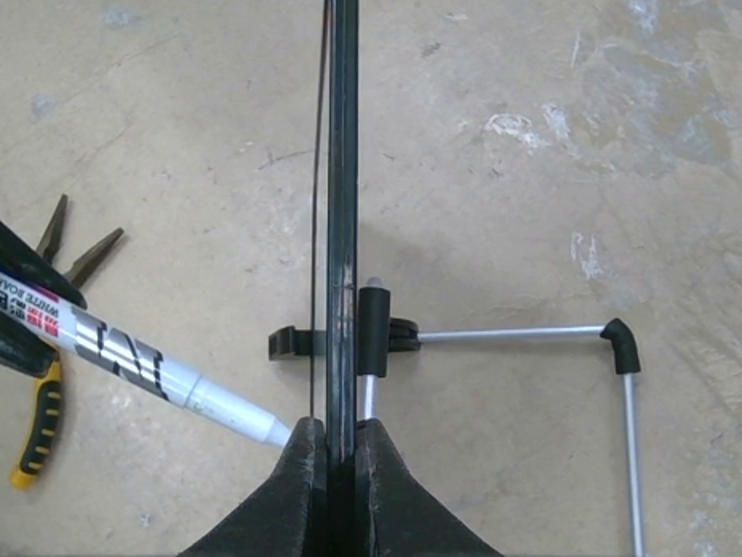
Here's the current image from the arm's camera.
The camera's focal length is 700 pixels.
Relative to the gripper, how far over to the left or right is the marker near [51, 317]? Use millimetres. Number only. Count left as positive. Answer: 67
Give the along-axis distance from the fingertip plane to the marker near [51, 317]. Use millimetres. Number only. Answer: 34
